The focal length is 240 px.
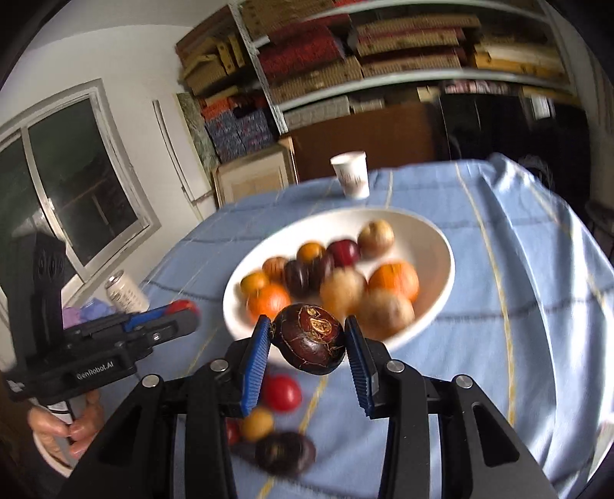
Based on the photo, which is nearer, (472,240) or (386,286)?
(386,286)

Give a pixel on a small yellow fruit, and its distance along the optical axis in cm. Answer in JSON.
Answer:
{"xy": [258, 423], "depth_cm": 14.2}

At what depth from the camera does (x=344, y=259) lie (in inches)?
9.97

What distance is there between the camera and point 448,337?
0.170 meters

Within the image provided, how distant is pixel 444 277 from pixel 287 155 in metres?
1.274

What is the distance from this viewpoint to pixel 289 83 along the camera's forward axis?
1.039 meters

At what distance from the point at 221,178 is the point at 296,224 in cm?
139.3

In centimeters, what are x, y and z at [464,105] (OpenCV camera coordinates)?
(71.1, -71.6, 72.5)

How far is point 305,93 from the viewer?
3.472 feet

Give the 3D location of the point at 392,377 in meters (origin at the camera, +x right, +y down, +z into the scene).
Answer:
(0.029, 0.040, 0.071)

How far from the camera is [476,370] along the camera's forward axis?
0.445 ft

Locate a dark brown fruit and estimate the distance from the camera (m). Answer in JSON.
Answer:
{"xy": [310, 339], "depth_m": 0.108}

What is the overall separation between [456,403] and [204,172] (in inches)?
71.20

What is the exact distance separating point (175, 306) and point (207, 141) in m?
1.737

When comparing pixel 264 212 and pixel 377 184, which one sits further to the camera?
pixel 264 212

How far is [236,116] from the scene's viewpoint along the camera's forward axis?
1.372 metres

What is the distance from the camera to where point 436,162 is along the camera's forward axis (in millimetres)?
1004

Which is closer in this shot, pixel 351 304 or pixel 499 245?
pixel 351 304

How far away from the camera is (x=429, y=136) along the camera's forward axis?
0.949m
